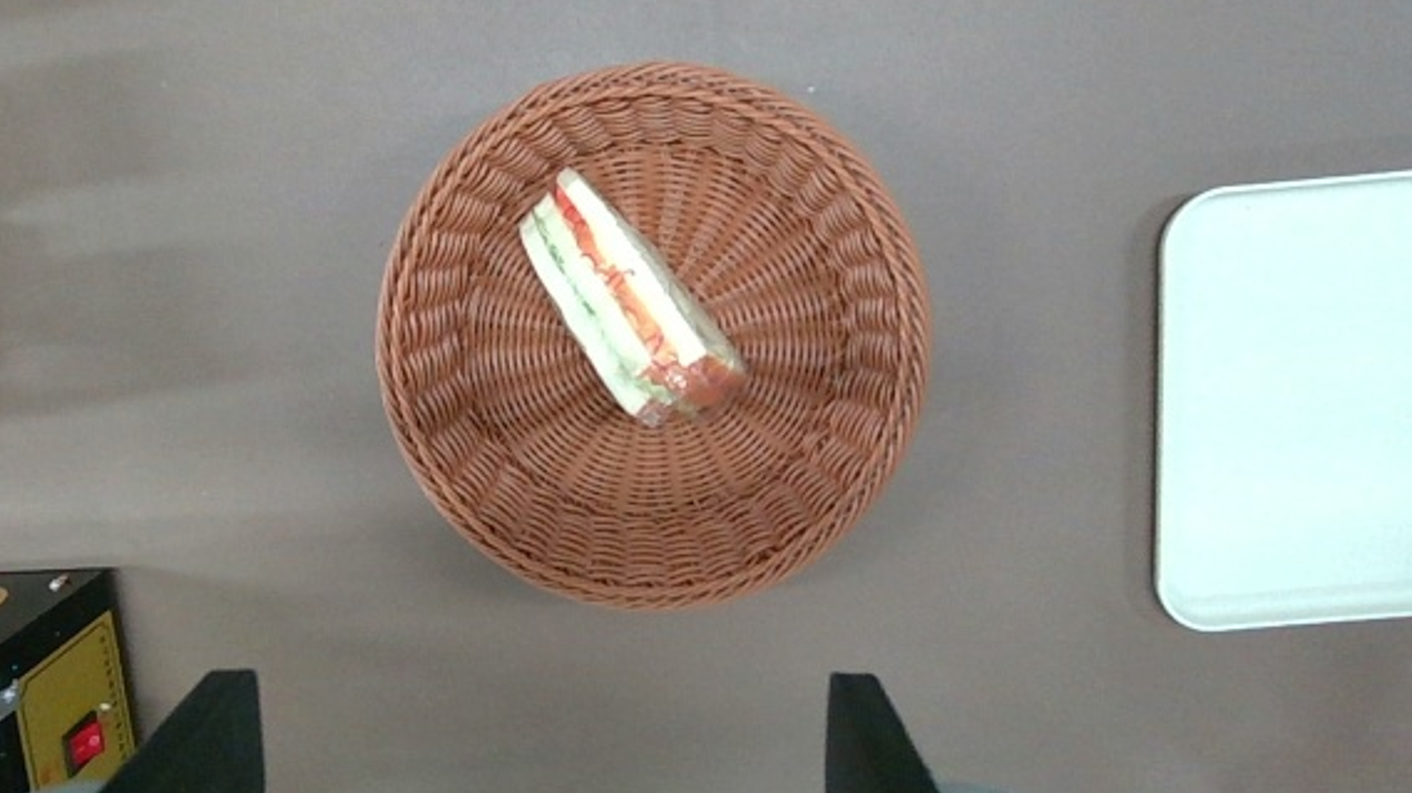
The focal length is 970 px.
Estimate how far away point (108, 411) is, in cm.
58.5
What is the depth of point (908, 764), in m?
0.12
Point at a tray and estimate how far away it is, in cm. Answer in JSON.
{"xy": [1291, 403], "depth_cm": 56.1}
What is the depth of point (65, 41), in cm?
54.6
